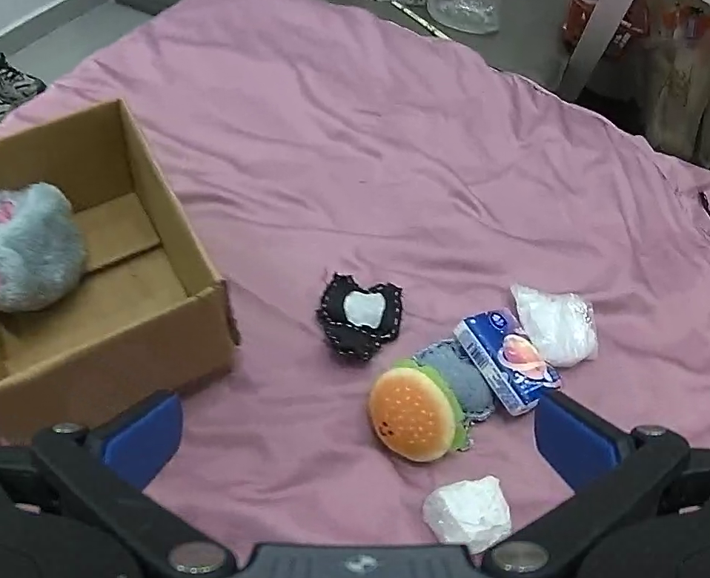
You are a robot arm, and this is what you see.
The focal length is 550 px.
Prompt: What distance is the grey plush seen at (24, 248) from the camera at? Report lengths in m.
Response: Roughly 0.31 m from the viewpoint.

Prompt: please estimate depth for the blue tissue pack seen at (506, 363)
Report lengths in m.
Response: Roughly 0.34 m.

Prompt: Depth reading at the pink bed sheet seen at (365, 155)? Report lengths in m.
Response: It's roughly 0.49 m from the lens.

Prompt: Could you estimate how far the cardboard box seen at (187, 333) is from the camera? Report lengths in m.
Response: It's 0.28 m away.

